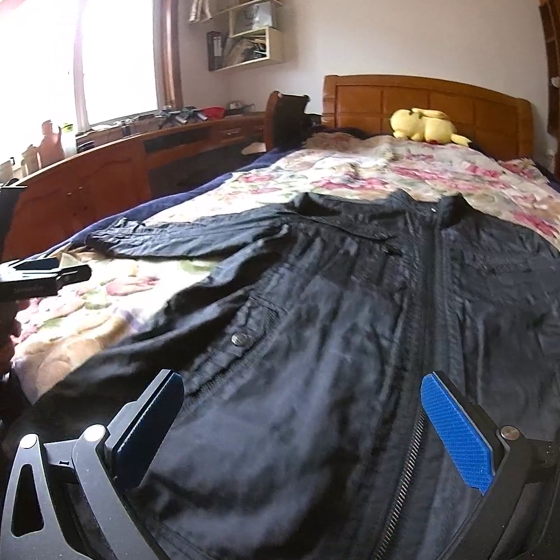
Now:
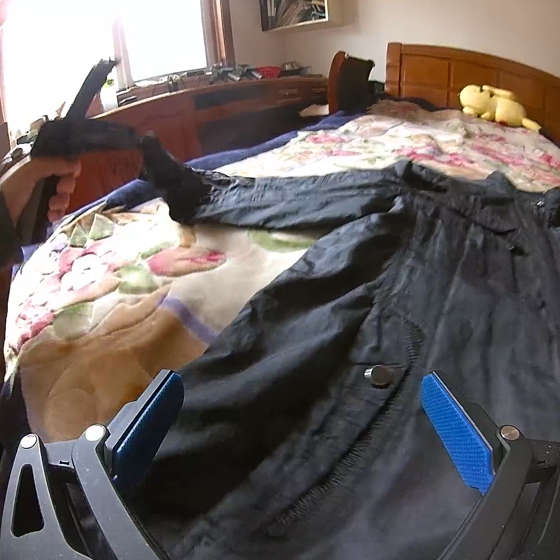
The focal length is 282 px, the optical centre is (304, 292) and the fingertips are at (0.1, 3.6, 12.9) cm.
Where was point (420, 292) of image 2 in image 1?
[283, 289]
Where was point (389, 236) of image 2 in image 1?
[269, 254]
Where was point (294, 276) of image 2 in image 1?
[196, 285]
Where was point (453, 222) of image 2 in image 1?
[331, 238]
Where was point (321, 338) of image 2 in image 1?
[207, 320]
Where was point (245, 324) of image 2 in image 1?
[161, 314]
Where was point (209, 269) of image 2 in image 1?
[148, 289]
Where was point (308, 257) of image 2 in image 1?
[212, 275]
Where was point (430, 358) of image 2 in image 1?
[277, 328]
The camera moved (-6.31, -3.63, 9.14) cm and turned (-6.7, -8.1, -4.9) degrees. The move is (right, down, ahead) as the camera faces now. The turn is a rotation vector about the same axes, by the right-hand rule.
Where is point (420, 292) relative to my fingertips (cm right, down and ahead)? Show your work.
Match in image 1: (283, 289)
Lens distortion: too large to triangulate
Depth by eye ≈ 19.4 cm
Right of the camera ≈ 8.5 cm
Down from the camera ≈ 0.0 cm
Offset = (right, down, depth) - fingertips = (8.5, 0.0, 19.4) - (0.1, 3.6, 12.9) = (8.4, -3.6, 6.5) cm
Is that point where the fingertips would close? no
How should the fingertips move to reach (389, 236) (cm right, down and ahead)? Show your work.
Match in image 1: (269, 254)
Lens distortion: small
With the camera's turn undone = (269, 254) rotated by (6.7, 8.1, 4.9) degrees = (314, 219)
Parallax in x = 314 - 389 = -75 px
Pixels from centre = 314 - 304 = 10 px
Depth = (focal length × move right - pixels from centre × move ahead) / parallax = (282 × (-6.31) - 10 × 9.14) / (-75) = (-1779.42 - 91.4) / (-75) = -1870.82 / (-75) = 24.9 cm
Right of the camera ≈ 7.8 cm
Down from the camera ≈ -5.2 cm
Offset = (right, down, depth) - fingertips = (7.8, -5.2, 24.9) - (0.1, 3.6, 12.9) = (7.7, -8.8, 12.0) cm
Is that point where the fingertips would close? no
